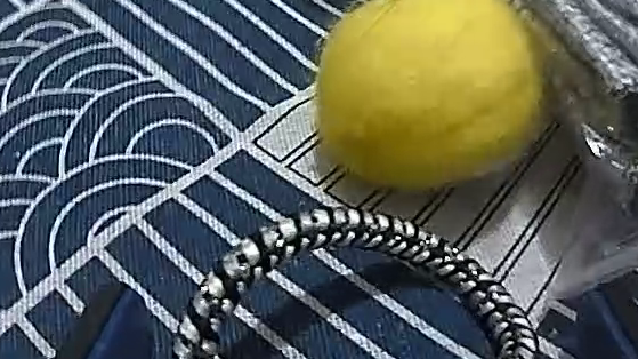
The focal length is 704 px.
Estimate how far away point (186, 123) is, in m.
0.156
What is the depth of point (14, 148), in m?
0.142
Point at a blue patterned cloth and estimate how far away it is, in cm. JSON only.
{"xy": [0, 106], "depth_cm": 14.9}
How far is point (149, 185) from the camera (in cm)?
14.2
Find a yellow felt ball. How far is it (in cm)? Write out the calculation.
Location: (428, 83)
Endpoints: (315, 87), (550, 87)
Span in the image = 550 - 315 = 235 px
True span ≈ 4.6 cm
Depth = focal length × true span / span in the image = 704 × 4.6 / 235 = 13.8 cm
